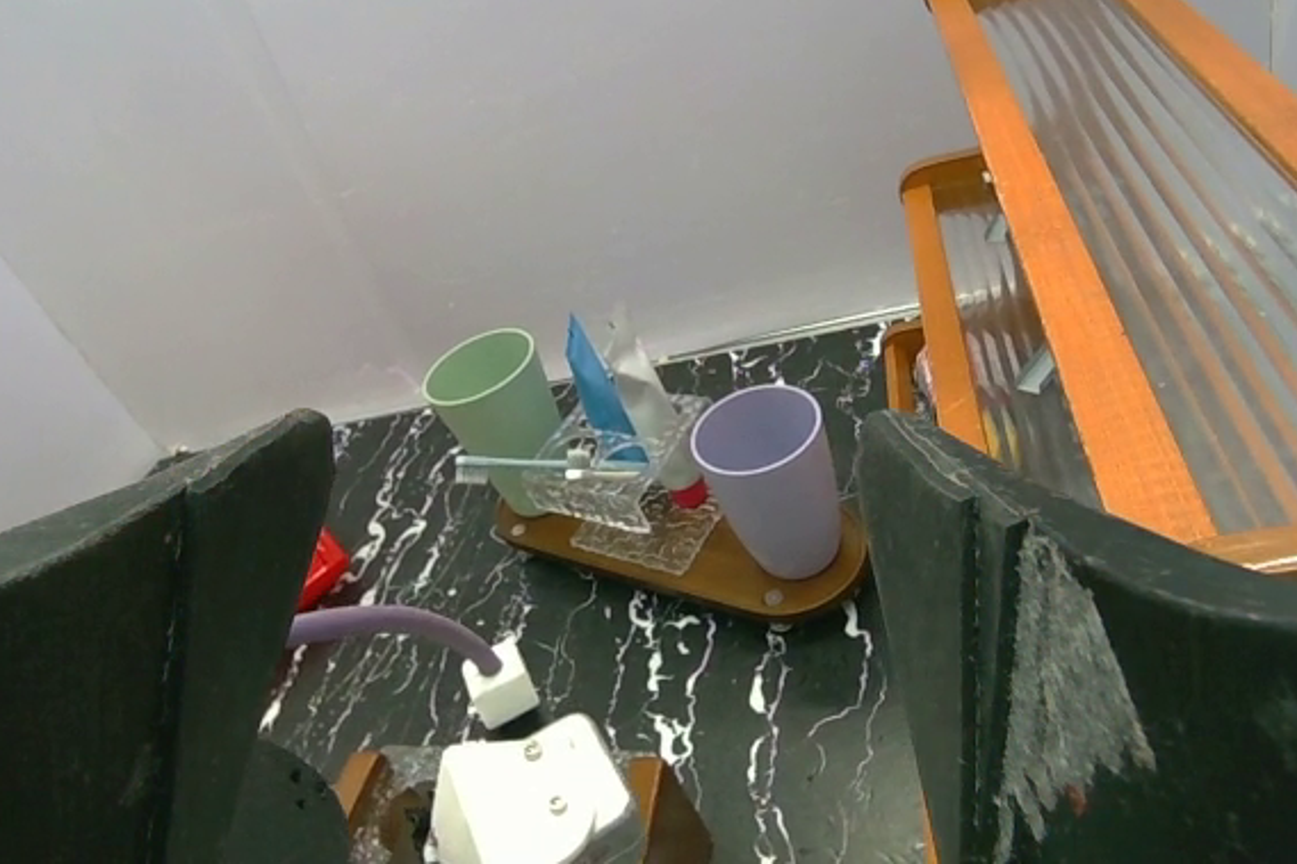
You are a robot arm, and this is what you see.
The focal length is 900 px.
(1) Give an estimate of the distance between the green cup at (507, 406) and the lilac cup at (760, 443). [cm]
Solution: Around 18.1 cm.
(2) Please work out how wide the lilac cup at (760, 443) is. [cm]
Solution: Around 7.0 cm.
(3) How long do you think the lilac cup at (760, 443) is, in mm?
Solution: Around 119 mm.
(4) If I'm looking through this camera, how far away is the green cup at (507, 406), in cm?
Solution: Around 62.5 cm.
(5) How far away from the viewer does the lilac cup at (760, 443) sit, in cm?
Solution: Around 55.7 cm.
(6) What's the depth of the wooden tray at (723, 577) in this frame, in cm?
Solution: Around 57.8 cm.
